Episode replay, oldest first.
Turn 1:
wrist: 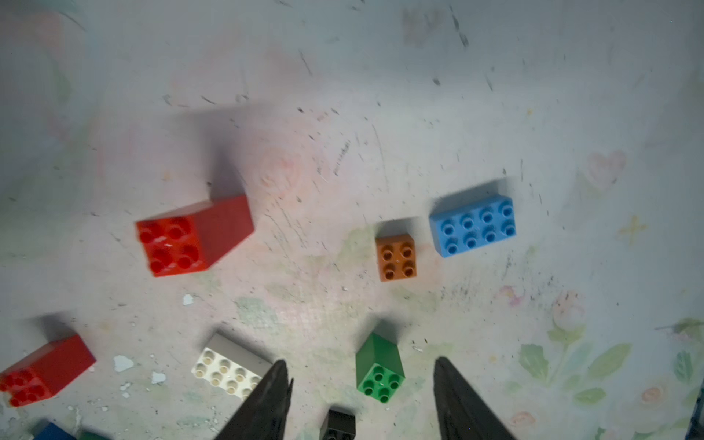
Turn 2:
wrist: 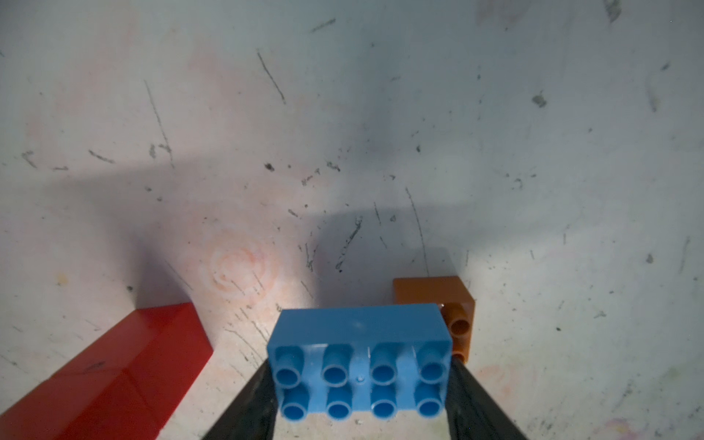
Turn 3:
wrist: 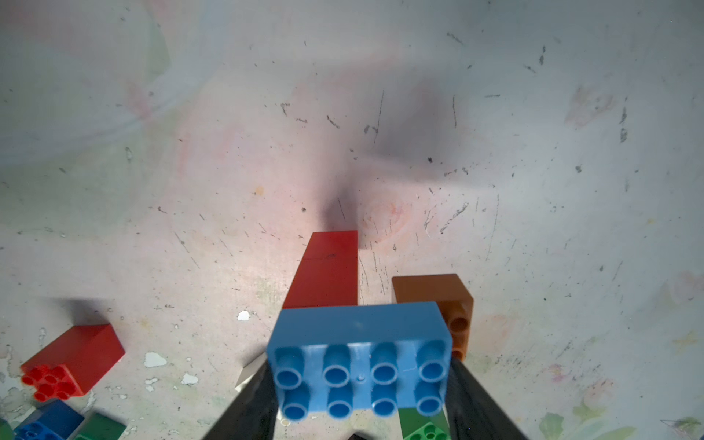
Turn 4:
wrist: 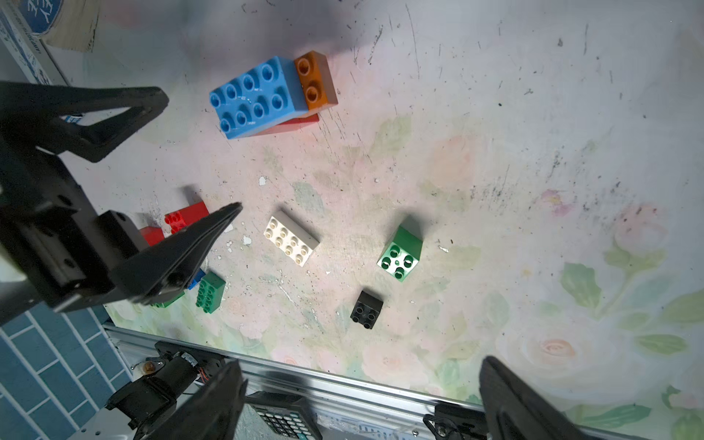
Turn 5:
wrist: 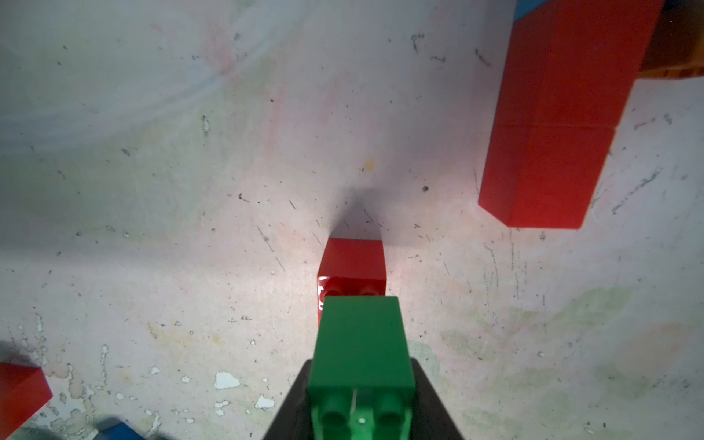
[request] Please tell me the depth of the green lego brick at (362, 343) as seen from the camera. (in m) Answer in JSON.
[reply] {"value_m": 0.082}
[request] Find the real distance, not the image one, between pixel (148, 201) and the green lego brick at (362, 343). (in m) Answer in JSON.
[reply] {"value_m": 0.148}
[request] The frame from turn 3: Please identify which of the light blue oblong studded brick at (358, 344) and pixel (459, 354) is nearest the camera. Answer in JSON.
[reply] {"value": "light blue oblong studded brick at (358, 344)"}
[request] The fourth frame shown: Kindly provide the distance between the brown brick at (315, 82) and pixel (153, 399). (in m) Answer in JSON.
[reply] {"value_m": 0.577}
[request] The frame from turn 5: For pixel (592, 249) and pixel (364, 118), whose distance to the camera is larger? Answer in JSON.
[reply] {"value": "pixel (592, 249)"}
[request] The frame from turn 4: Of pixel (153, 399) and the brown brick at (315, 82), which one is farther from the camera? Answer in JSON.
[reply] {"value": "pixel (153, 399)"}
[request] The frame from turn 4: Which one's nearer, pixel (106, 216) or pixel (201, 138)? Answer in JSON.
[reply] {"value": "pixel (106, 216)"}
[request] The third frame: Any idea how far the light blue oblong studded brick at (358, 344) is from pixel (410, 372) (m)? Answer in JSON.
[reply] {"value_m": 0.021}
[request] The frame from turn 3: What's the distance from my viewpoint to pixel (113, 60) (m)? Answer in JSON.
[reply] {"value_m": 0.150}
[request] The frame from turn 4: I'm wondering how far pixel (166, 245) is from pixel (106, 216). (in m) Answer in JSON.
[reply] {"value_m": 0.045}
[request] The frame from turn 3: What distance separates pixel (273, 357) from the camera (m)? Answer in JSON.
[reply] {"value_m": 0.079}
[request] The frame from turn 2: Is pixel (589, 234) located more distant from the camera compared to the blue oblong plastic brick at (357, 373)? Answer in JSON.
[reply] {"value": true}
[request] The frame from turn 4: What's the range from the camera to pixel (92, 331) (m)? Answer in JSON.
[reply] {"value_m": 0.612}
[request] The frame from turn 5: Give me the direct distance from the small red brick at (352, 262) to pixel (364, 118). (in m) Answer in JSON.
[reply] {"value_m": 0.069}
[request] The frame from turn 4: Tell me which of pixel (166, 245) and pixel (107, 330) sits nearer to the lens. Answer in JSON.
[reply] {"value": "pixel (166, 245)"}
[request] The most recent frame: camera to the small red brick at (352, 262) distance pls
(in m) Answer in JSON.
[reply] {"value_m": 0.126}
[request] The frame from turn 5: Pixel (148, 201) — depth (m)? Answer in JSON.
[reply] {"value_m": 0.145}
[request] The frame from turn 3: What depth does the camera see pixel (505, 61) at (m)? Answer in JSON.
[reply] {"value_m": 0.155}
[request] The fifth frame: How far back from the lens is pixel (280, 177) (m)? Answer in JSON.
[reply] {"value_m": 0.139}
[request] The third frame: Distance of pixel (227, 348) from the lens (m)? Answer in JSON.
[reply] {"value_m": 0.228}
